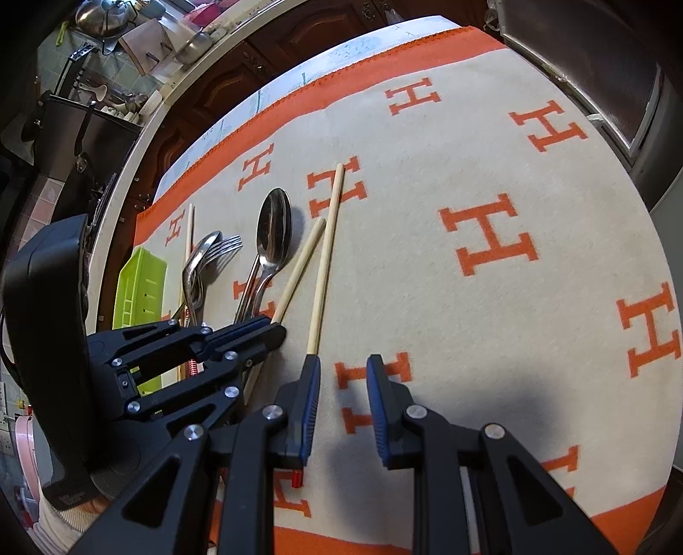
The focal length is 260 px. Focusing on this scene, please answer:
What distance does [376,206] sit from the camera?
166 millimetres

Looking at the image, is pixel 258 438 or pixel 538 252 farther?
pixel 538 252

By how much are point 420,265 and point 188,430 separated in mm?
136

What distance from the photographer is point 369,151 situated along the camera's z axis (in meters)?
0.180

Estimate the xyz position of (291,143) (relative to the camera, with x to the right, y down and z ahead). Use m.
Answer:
(-0.052, -0.152, 0.229)

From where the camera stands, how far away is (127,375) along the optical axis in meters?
0.094

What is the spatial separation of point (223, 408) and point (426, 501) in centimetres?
9.0

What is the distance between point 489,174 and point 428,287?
8.5 centimetres

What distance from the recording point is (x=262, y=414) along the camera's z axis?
0.076 meters

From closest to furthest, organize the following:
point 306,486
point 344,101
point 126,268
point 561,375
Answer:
point 561,375 < point 306,486 < point 344,101 < point 126,268

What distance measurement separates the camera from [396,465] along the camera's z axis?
0.068 m

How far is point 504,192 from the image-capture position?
126mm

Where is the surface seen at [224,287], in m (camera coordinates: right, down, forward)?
(-0.107, -0.006, 0.221)

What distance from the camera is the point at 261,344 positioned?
0.508 feet

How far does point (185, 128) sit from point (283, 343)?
0.913 metres

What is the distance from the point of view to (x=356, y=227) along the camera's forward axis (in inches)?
6.67

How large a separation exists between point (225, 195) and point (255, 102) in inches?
8.34

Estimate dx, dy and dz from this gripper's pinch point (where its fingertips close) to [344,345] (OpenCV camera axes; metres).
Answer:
(0.000, -0.006, 0.025)

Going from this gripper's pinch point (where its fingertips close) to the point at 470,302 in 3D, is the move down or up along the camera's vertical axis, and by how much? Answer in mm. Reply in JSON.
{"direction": "up", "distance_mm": 32}

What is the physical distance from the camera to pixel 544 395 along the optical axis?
9.5 centimetres

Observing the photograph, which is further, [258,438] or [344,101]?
[344,101]

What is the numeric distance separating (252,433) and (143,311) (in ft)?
0.964

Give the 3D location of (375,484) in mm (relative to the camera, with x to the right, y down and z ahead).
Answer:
(19, 112, 123)

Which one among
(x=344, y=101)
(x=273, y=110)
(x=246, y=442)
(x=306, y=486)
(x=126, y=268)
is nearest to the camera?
(x=246, y=442)

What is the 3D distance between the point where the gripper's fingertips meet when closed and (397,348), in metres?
0.031

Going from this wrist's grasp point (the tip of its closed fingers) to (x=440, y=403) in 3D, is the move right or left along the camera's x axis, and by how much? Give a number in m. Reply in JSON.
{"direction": "right", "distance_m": 0.050}
